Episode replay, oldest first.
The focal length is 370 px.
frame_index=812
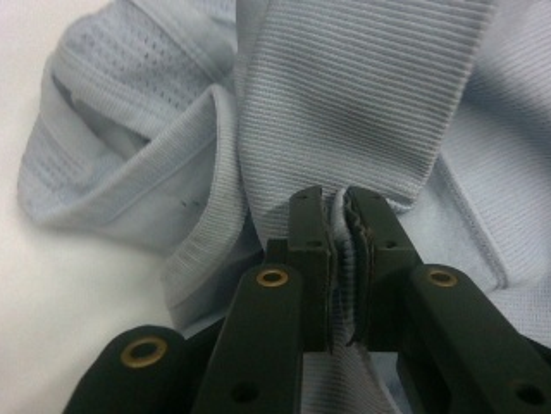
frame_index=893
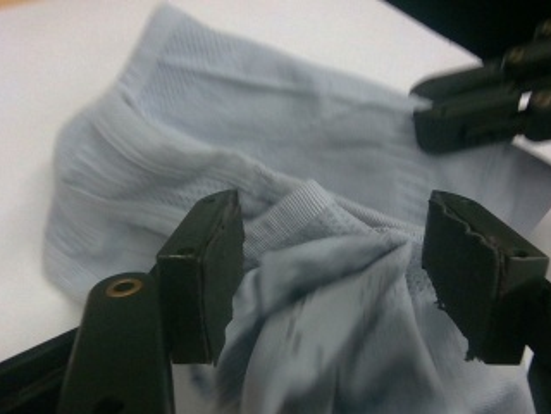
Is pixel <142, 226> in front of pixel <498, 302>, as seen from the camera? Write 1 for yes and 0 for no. 0
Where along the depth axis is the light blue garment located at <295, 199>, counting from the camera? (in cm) 12.7 cm
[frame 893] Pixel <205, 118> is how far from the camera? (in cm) 17.3 cm
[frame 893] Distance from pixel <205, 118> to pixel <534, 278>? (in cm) 14.4 cm
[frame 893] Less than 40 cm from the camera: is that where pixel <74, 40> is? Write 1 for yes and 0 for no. 1
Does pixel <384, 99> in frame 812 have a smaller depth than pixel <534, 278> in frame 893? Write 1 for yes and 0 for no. 0
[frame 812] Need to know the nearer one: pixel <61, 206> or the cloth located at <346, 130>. The cloth located at <346, 130>
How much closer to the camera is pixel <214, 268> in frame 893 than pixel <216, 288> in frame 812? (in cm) 6.7 cm
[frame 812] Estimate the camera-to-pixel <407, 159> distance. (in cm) 11.2 cm
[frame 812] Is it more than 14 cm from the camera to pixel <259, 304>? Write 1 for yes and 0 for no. 0
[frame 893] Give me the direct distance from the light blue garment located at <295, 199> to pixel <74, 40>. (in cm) 26.1 cm
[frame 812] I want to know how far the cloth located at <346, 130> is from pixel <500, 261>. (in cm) 7.1 cm
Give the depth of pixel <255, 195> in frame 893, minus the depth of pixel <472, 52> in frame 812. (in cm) 5.6 cm
